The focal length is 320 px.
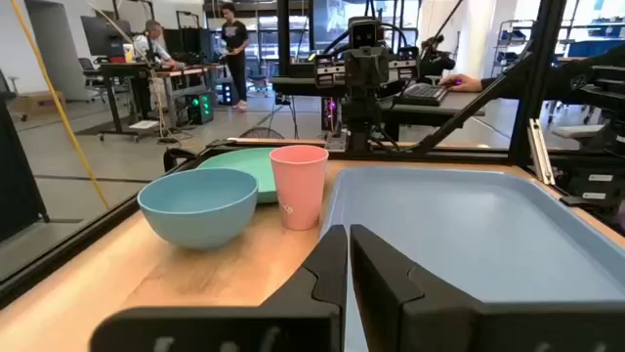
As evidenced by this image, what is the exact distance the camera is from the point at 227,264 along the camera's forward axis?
0.392m

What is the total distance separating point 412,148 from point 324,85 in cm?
31.7

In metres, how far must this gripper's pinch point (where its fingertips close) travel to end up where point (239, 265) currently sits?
0.312

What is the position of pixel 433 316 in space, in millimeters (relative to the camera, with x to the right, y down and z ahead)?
(18, 21, 48)

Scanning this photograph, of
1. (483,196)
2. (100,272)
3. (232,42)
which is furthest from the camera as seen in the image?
(232,42)

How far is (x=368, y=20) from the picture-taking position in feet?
1.819

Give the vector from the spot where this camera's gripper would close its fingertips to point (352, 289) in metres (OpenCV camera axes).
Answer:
(0.030, 0.101, 0.238)

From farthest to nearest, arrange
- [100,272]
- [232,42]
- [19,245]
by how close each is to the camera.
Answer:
[232,42] > [19,245] > [100,272]

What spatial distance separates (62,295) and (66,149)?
15.310 feet

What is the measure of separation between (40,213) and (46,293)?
8.796ft

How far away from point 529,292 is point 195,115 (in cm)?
510.6

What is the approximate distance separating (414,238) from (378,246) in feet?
1.273

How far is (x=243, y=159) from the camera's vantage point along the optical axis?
0.689 meters

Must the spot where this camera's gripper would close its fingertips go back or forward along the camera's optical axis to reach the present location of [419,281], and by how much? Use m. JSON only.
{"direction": "back", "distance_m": 0.044}

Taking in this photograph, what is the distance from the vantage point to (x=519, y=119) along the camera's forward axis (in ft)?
2.311

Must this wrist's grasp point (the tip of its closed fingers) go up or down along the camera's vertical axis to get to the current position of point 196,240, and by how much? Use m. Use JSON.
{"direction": "down", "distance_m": 0.051}

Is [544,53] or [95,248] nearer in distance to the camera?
[95,248]

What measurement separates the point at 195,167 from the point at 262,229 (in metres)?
0.327

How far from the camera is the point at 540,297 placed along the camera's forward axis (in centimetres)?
33.6

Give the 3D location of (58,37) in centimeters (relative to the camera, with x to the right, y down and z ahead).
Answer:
(-405.7, -224.9, 493.7)

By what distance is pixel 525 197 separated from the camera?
57.1 cm

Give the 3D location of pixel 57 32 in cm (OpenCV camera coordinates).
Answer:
(-404.7, -231.2, 490.7)

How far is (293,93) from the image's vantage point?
4.183ft

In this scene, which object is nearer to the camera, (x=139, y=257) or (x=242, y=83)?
(x=139, y=257)

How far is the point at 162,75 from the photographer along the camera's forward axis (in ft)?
14.045

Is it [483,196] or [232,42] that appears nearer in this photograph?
[483,196]

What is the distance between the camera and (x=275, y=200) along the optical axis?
0.537 meters
